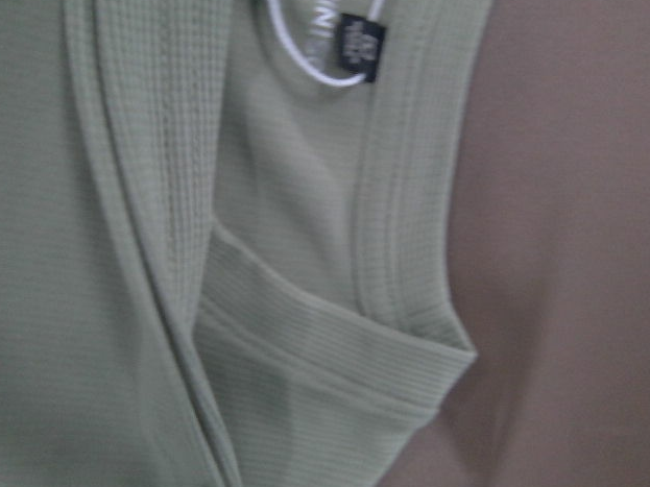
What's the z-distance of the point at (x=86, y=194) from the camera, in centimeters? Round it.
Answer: 12 cm
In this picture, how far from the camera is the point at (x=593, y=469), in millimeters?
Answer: 158 mm
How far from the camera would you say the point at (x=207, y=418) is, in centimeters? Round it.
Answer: 14 cm
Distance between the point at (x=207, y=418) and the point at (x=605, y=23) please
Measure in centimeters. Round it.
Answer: 16 cm
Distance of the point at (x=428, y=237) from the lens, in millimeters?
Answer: 139 mm
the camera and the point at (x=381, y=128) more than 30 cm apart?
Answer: No
